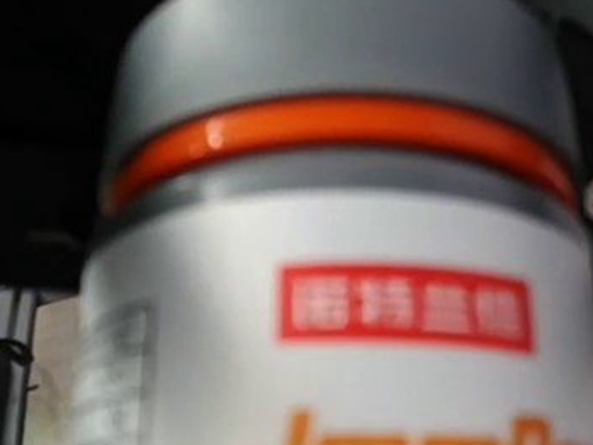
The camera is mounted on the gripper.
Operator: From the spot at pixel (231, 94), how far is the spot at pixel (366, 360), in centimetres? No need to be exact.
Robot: 3
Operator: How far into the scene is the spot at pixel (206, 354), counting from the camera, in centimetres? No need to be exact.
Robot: 7
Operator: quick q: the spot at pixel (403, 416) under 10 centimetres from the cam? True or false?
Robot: True.
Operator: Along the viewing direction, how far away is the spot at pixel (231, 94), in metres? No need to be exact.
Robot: 0.08
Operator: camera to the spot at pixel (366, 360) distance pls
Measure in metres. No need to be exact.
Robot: 0.06
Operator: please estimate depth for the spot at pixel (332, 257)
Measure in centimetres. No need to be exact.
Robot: 7
